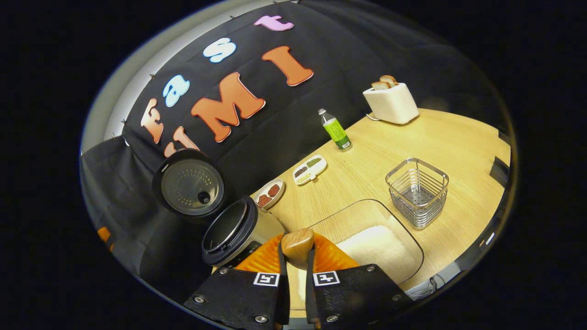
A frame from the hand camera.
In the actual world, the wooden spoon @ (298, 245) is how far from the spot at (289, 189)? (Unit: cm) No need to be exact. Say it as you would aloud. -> fifty-three centimetres
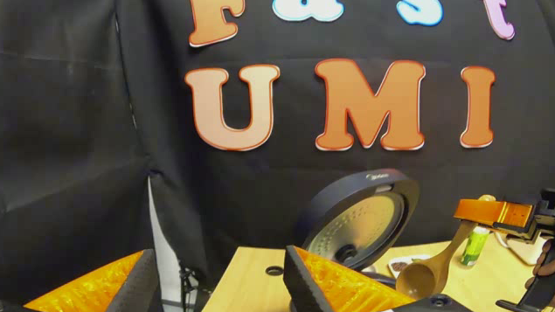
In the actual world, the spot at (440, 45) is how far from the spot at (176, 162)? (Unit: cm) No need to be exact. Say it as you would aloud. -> one hundred five centimetres
